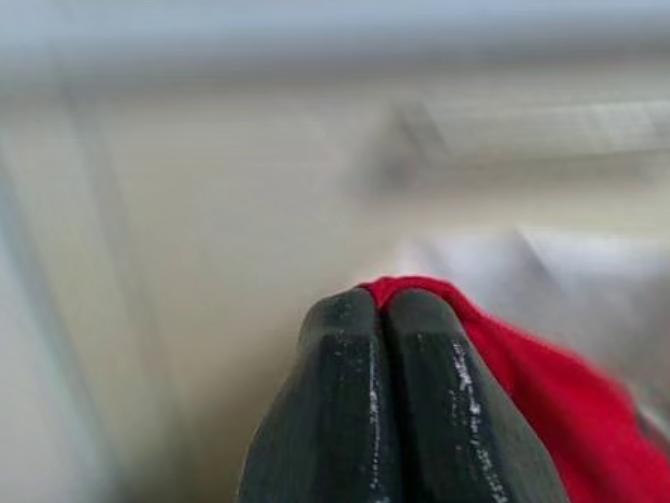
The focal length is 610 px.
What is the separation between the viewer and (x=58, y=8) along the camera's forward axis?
0.31 metres

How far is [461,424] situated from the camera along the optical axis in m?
0.06

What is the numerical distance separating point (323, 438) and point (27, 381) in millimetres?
310

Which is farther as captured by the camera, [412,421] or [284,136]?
[284,136]

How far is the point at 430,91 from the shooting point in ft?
1.11

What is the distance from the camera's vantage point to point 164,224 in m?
0.37

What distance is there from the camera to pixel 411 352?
0.239 ft

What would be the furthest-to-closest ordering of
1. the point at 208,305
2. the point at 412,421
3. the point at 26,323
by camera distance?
the point at 208,305 → the point at 26,323 → the point at 412,421

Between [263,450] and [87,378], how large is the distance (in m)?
0.36

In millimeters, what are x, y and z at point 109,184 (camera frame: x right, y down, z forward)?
(-132, -39, 353)

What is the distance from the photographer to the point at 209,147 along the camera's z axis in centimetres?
34.7

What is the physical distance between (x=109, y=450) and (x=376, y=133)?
10.79 inches

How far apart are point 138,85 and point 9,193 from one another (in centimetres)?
9.0

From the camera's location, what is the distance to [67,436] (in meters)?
0.36

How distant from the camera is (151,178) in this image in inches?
13.93

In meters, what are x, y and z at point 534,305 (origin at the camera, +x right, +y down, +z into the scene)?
(0.127, 0.035, 0.385)

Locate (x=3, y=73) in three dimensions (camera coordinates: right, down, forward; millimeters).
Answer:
(-166, -89, 302)

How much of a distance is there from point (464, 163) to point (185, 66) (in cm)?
16.9

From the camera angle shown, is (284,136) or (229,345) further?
(229,345)

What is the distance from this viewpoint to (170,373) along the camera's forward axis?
17.26 inches

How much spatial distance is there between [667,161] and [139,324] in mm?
357

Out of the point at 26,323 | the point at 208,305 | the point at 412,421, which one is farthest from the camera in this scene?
the point at 208,305

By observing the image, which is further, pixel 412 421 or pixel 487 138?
pixel 487 138
